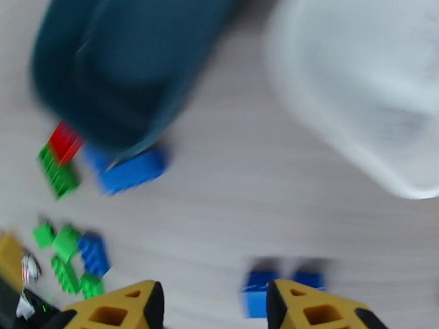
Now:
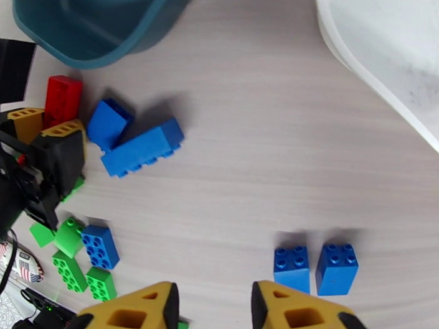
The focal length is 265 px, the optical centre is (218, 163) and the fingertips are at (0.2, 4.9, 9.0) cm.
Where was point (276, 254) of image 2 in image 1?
[250, 276]
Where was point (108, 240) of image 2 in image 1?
[100, 249]
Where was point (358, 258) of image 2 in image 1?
[328, 286]
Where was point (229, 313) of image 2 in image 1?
[208, 327]
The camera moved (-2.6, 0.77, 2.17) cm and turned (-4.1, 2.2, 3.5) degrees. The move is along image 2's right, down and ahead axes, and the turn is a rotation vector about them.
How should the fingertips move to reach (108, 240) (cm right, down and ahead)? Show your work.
Same point in image 1: (100, 249)
Lens distortion: too large to triangulate
Estimated depth ≈ 26.1 cm
Right of the camera ≈ -12.1 cm
Down from the camera ≈ 8.4 cm
From the fingertips = (right, down, depth) − fingertips = (-12.1, 8.4, 26.1) − (0.2, 4.9, 9.0) = (-12.3, 3.5, 17.1) cm
Between the fingers? no
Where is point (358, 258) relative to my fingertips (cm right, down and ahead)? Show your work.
Same point in image 1: (328, 286)
Lens distortion: too large to triangulate
Estimated depth ≈ 21.8 cm
Right of the camera ≈ 13.8 cm
Down from the camera ≈ 9.3 cm
From the fingertips = (right, down, depth) − fingertips = (13.8, 9.3, 21.8) − (0.2, 4.9, 9.0) = (13.6, 4.4, 12.8) cm
Between the fingers? no
